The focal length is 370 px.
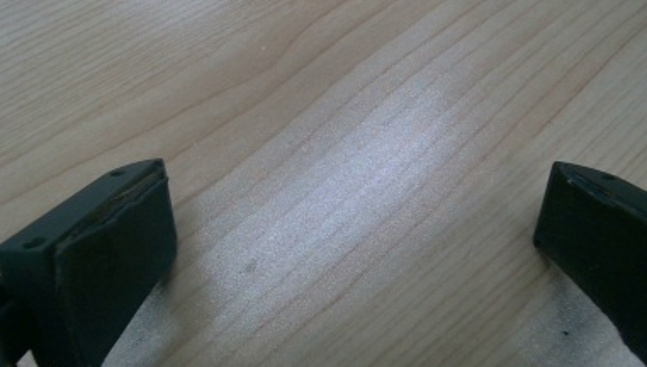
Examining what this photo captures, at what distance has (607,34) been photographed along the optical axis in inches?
4.86

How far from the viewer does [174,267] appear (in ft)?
0.306

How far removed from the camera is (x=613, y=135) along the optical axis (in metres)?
0.108

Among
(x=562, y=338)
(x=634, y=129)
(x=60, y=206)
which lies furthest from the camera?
(x=634, y=129)

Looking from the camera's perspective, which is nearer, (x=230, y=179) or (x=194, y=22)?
(x=230, y=179)

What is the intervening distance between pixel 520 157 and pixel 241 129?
0.081 meters

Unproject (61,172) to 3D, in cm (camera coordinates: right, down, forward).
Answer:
(-7.3, -0.3, 10.3)

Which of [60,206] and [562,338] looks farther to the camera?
[562,338]

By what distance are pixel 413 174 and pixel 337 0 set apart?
7.0 cm

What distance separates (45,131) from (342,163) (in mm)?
87

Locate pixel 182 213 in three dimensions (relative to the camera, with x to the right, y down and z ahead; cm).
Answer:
(-3.7, 0.8, 9.9)

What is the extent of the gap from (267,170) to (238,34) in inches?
2.01

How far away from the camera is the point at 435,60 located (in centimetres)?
11.9

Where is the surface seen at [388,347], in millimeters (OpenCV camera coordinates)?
(15, 39, 86)

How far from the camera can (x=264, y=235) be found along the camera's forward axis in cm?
9.7

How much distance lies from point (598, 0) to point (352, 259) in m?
0.130

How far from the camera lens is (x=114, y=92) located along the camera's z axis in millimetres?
114

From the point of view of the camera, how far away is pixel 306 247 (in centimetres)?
9.5

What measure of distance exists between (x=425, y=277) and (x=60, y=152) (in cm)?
10.7

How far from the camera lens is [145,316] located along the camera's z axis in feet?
0.292

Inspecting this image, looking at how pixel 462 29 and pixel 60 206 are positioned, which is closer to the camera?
pixel 60 206

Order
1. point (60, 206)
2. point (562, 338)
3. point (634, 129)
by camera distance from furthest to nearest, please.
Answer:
point (634, 129), point (562, 338), point (60, 206)

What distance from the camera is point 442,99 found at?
11.3 centimetres
